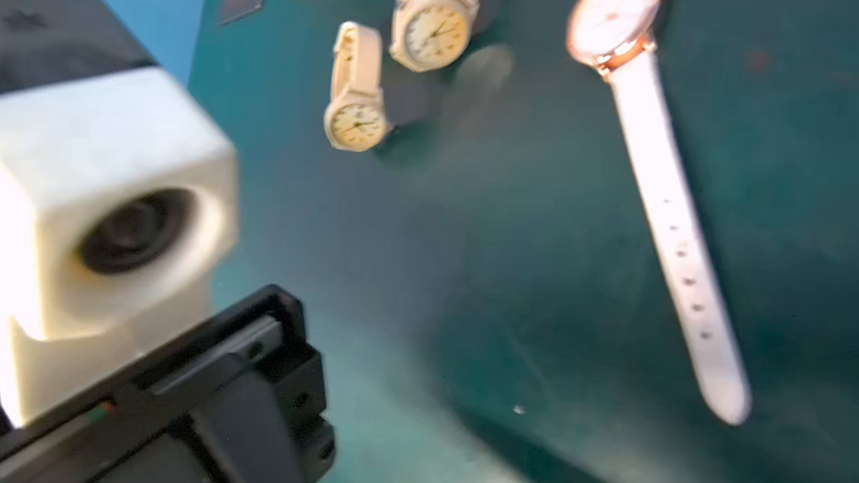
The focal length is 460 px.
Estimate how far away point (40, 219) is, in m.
0.061
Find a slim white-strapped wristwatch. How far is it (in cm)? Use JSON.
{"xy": [608, 40], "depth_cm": 15.1}
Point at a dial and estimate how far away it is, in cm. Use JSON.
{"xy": [356, 126], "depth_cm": 24.3}
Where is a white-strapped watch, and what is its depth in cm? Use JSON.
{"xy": [434, 14], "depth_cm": 20.3}
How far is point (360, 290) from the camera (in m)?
0.254
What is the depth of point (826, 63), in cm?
11.4
